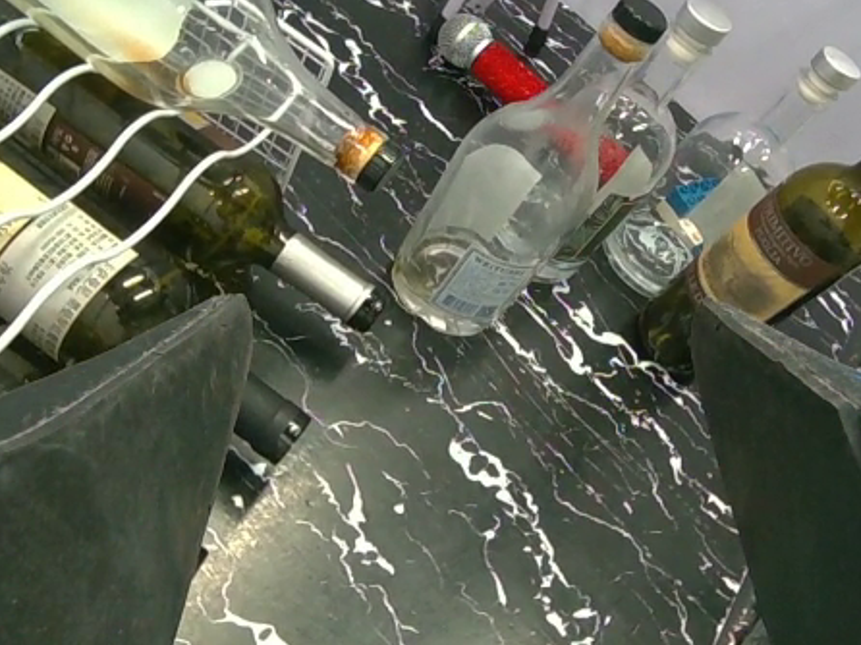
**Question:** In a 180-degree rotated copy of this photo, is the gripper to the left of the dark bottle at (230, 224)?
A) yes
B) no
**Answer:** A)

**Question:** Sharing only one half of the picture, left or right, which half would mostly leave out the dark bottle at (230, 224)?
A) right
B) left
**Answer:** A)

